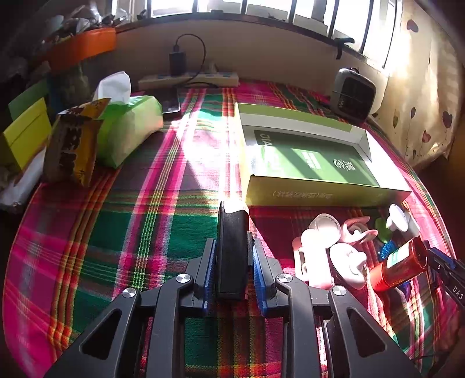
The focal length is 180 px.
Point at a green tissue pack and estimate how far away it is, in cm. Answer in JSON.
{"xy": [128, 128], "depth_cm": 16.4}
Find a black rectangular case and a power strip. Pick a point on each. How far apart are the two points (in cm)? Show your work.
Black rectangular case: pixel (232, 247), depth ≈ 10.3 cm
Power strip: pixel (189, 78), depth ≈ 35.3 cm
Gap in the image plane ≈ 33.1 cm
Depth gap = 35.3 − 10.3 = 25.0 cm
Straight-line distance = √(gap in the image plane² + depth gap²) = √(33.1² + 25.0²) = 41.5 cm
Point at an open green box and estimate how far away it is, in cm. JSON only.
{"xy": [305, 154], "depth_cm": 21.4}
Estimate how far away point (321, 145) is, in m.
0.24
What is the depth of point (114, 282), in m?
0.10
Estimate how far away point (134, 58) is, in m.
0.36
